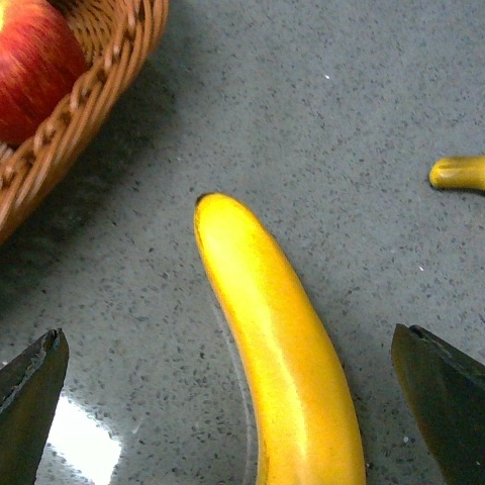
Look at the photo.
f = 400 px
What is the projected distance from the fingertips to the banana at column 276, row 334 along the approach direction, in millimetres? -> 41 millimetres forward.
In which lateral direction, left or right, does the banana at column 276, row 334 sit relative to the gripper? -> Right, no doubt.
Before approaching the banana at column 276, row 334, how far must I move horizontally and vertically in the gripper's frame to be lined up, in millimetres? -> Move 27 millimetres right and 37 millimetres down.
